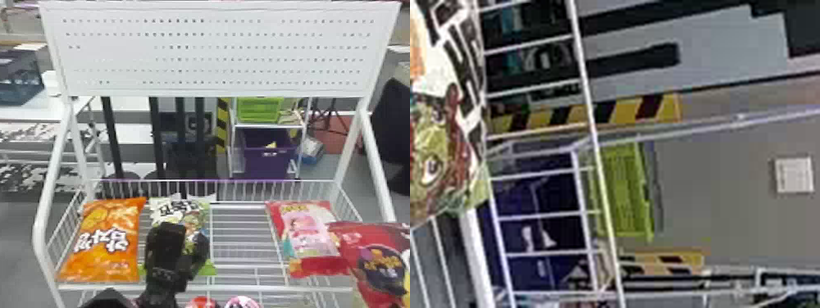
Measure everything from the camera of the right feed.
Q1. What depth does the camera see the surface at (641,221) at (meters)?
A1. 1.760

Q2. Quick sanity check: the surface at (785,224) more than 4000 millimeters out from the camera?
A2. no

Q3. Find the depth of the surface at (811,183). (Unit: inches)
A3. 75.1

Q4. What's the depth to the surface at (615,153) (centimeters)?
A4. 174.0

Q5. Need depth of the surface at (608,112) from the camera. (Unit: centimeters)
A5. 205.6

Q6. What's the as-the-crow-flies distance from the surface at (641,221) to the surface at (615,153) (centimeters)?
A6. 24.7

